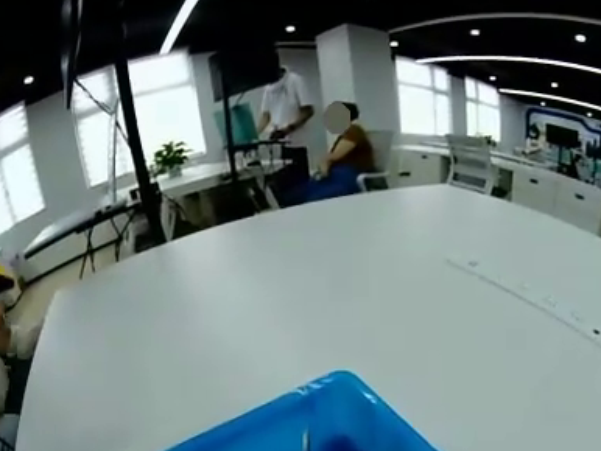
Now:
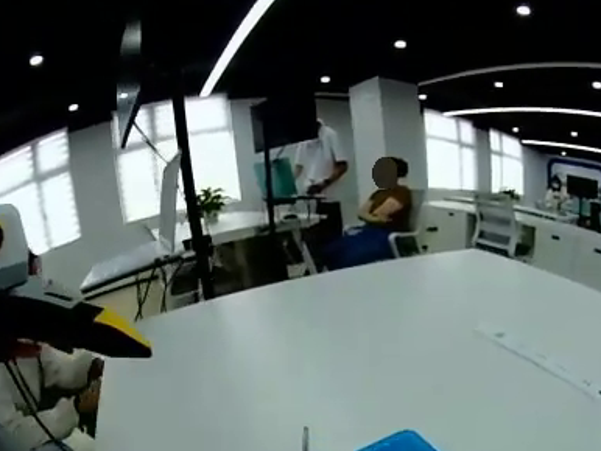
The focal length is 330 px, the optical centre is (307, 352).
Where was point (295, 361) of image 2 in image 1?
[232, 300]
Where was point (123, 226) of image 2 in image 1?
[87, 190]
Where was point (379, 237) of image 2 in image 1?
[347, 179]
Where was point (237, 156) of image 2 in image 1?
[200, 109]
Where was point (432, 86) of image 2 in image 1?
[404, 33]
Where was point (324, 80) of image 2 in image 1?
[290, 29]
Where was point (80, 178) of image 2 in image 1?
[40, 149]
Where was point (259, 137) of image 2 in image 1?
[218, 86]
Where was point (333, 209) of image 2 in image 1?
[299, 154]
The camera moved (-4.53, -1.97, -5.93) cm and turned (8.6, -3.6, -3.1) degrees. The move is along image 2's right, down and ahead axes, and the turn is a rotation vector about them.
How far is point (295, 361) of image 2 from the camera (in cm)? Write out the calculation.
Match in image 1: (232, 300)
Lens distortion: small
Without the rotation = (232, 300) rotated by (-8.6, 3.6, 3.1) degrees = (256, 347)
Parallax in x = 256 - 295 = -39 px
Pixels from centre = 256 - 307 = -51 px
Depth = (focal length * move right - pixels from centre * move ahead) / parallax = (330 * (-4.53) - (-51) * (-5.93)) / (-39) = (-1494.9 - 302.43) / (-39) = -1797.33 / (-39) = 46.1 cm
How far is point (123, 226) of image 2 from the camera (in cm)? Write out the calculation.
Match in image 1: (87, 190)
Lens distortion: too large to triangulate
Depth ≈ 336.0 cm
